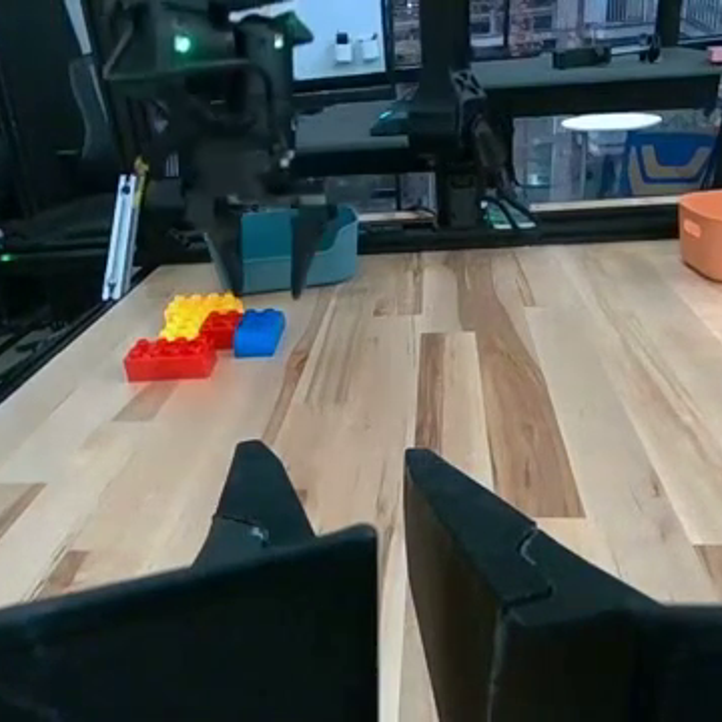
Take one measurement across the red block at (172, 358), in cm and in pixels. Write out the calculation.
Actual size ≈ 7.0 cm
Opposite edges: (124, 361), (214, 356)
Size in pixels = √((214 − 124)² + (361 − 356)²) = 90 px
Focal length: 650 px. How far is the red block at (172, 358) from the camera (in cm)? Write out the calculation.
Distance = focal length × actual size ÷ size in pixels = 650 × 7.0 ÷ 90 = 50.6 cm
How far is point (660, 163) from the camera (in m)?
3.42
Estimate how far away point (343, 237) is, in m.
0.65
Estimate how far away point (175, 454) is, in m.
0.41
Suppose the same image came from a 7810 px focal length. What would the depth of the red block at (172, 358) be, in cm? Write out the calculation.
Distance = focal length × actual size ÷ size in pixels = 7810 × 7.0 ÷ 90 = 607.4 cm
